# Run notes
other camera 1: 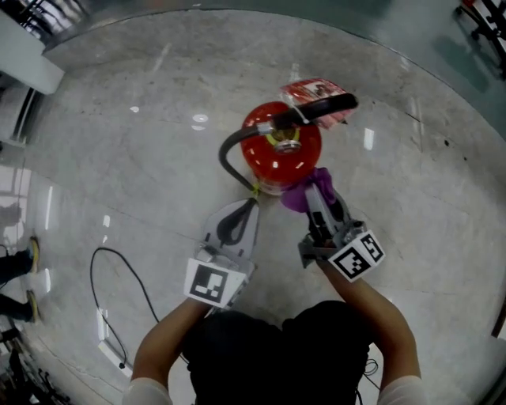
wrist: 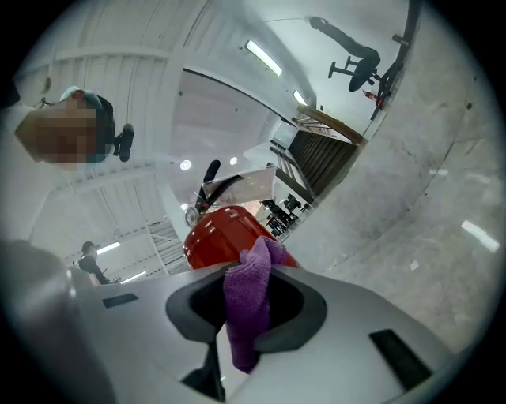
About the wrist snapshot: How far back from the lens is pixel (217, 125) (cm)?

498cm

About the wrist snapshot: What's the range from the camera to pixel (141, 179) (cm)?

194cm

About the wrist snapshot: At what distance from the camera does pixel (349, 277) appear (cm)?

32cm

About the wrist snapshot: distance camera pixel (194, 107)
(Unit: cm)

370cm

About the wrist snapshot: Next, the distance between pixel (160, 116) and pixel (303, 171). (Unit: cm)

337cm

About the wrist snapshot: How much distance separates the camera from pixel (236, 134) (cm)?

606cm

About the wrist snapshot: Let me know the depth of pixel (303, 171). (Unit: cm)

304cm

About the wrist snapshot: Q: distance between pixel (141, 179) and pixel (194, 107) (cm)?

374cm

